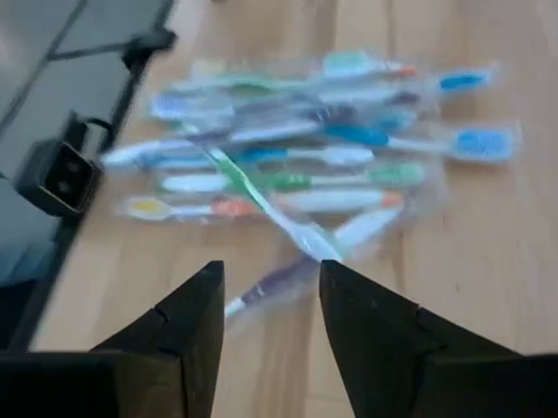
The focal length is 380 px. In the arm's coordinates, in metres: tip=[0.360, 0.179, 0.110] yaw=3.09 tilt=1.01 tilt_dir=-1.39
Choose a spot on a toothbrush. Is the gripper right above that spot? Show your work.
Toothbrush: pixel (479, 145)
Where the gripper would land: (327, 359)
Error right in the image ≈ 0.102 m
Error up in the image ≈ 0.102 m
Image right, in the arm's axes = (cos(yaw), sin(yaw)) = (cos(3.09), sin(3.09)) = (-0.999, 0.052)
Image up, in the arm's axes = (-sin(yaw), cos(yaw)) = (-0.052, -0.999)
Move = error right × image right + error up × image up = 0.102 × (-0.999, 0.052) + 0.102 × (-0.052, -0.999) = (-0.107, -0.097) m
Goal = tip + move = (0.360, 0.179) + (-0.107, -0.097) = (0.253, 0.082) m
Length of the move = √((-0.107)² + (-0.097)²) = 0.144 m
Lined up (within 0.02 m)? 0.144 ≥ 0.02, so no
